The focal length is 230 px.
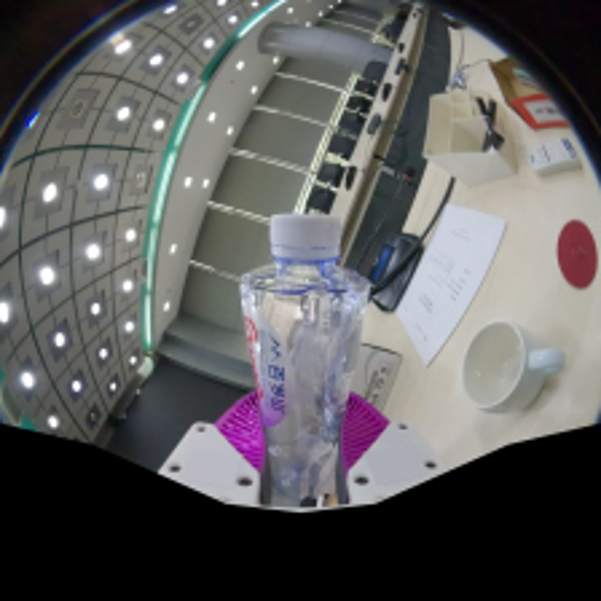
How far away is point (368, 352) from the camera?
1.462 ft

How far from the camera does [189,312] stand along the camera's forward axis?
17.375ft

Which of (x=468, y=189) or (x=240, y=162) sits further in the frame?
(x=240, y=162)

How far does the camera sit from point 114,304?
7.666 feet

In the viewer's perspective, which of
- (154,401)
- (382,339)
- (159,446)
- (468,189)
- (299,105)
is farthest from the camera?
(299,105)

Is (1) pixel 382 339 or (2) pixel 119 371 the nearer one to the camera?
(1) pixel 382 339

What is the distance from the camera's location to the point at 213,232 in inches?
193.82

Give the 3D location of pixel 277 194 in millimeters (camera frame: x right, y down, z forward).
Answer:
(-541, -2330, 4843)

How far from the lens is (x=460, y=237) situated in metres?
0.37

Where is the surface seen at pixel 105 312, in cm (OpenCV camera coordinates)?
(-248.4, 17.0, 216.5)

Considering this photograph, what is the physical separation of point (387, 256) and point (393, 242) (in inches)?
1.55

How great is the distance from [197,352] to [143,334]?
126.7cm

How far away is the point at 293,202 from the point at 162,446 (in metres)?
5.43

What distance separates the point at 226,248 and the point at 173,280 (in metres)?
1.43

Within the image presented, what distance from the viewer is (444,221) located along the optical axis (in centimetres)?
43.1

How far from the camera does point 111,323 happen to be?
7.679 ft

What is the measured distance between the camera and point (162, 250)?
10.963ft

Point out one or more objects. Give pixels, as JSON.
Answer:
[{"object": "bench", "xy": [516, 283]}, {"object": "water bottle", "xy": [301, 363]}]
